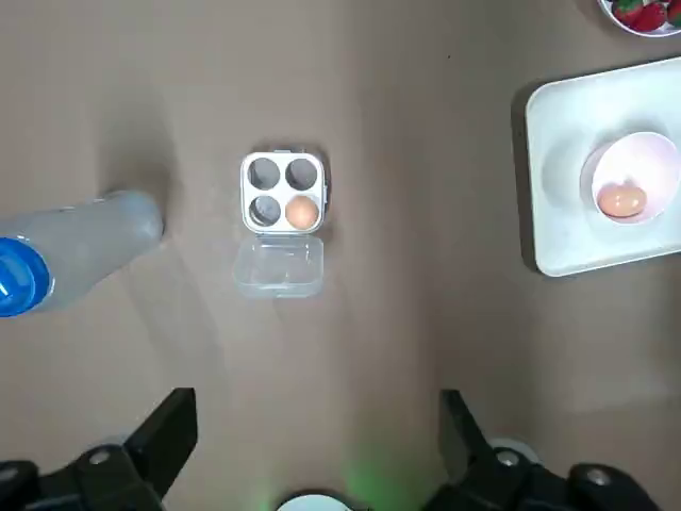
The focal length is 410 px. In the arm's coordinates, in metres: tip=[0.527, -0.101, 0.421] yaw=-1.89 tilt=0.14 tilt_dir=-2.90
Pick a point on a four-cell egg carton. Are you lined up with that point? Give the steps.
Four-cell egg carton: pixel (282, 194)
Spot straight below the gripper: (318, 227)
Error right in the picture ≈ -0.044 m
Error up in the picture ≈ 0.042 m
Picture right, in the arm's axes = (cos(yaw), sin(yaw)) = (cos(-1.89), sin(-1.89)) = (-0.314, -0.949)
Picture up, in the arm's axes = (-sin(yaw), cos(yaw)) = (0.949, -0.314)
Move = error right · picture right + error up · picture up = -0.044 · (-0.314, -0.949) + 0.042 · (0.949, -0.314) = (0.054, 0.029) m
Target = tip + move = (0.527, -0.101) + (0.054, 0.029) = (0.581, -0.072) m
Distance to move = √(0.054² + 0.029²) = 0.061 m
Lined up (within 0.02 m)? 0.061 ≥ 0.02, so no
